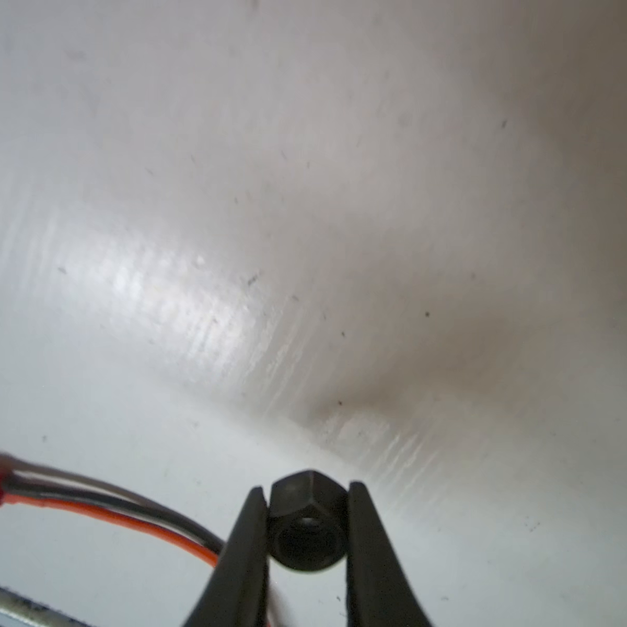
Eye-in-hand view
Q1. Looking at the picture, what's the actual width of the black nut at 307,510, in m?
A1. approximately 0.019 m

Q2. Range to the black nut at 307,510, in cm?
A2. approximately 8.2 cm

